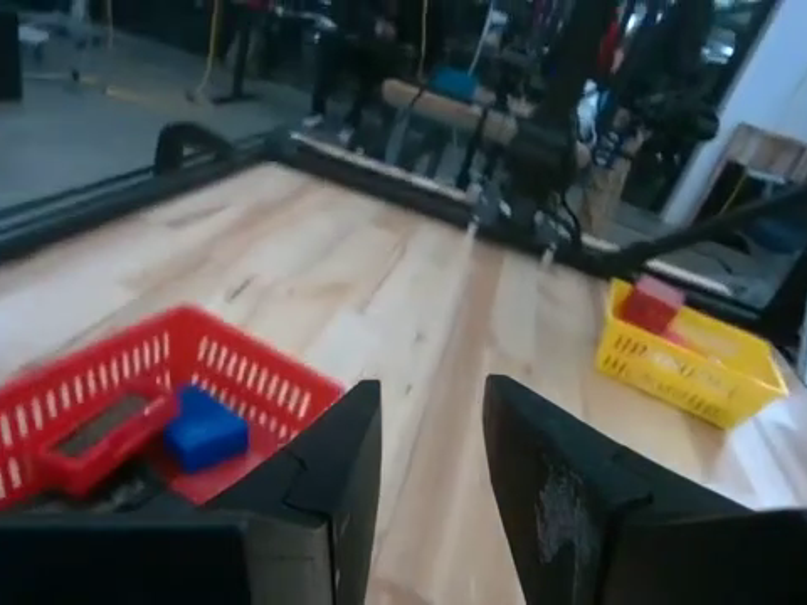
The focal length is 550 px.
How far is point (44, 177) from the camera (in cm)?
236.2
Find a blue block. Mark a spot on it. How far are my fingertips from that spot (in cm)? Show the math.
Where the fingertips would meet: at (439, 403), depth ≈ 11.0 cm
Blue block: at (205, 426), depth ≈ 27.3 cm
Forward = object depth - fingertip depth = 27.3 - 11.0 = 16.3 cm
Right of the fingertips ≈ -10.2 cm
Down from the fingertips ≈ 4.0 cm
Total distance = √(forward² + right² + down²) = √(16.3² + (-10.2)² + 4.0²) = 19.6 cm
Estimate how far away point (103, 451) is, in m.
0.240
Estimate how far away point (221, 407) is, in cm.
28.7
